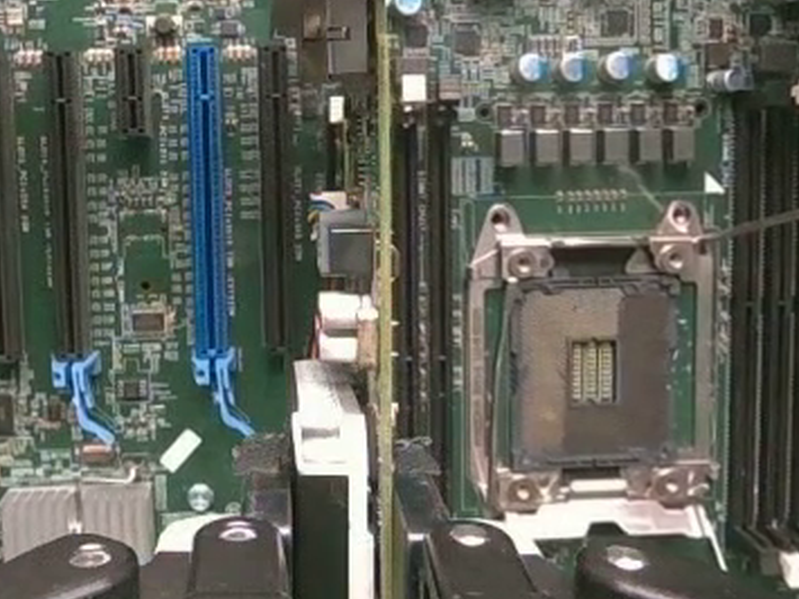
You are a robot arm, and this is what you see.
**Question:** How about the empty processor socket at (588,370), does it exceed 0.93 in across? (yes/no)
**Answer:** Yes

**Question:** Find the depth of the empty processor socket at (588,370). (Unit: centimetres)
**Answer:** 27

